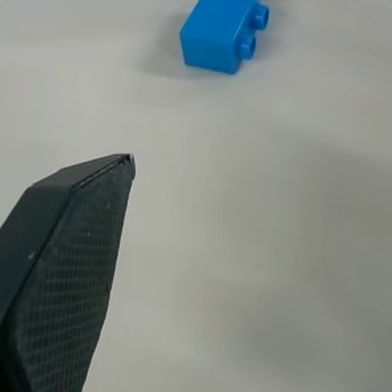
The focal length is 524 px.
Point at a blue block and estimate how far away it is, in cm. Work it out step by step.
Location: (223, 27)
Endpoints: (191, 11), (255, 41)
Apparent span = √((255 − 191)² + (41 − 11)²) = 71 px
Physical span ≈ 2.6 cm
Depth = focal length × physical span ÷ apparent span = 524 × 2.6 ÷ 71 = 19.2 cm
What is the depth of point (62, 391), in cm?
6.9
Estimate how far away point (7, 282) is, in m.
0.06
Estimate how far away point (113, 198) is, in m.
0.09
